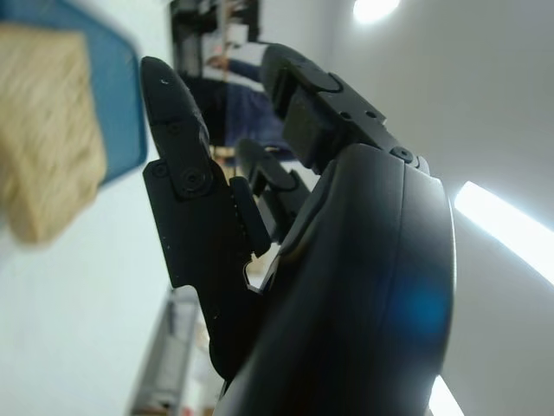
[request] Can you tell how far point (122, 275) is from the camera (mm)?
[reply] The depth is 367 mm.
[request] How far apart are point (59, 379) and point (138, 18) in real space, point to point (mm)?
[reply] That's roughly 452 mm.
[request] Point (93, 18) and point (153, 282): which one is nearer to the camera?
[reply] Pretty sure it's point (93, 18).
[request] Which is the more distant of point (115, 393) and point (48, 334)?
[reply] Looks like point (115, 393).
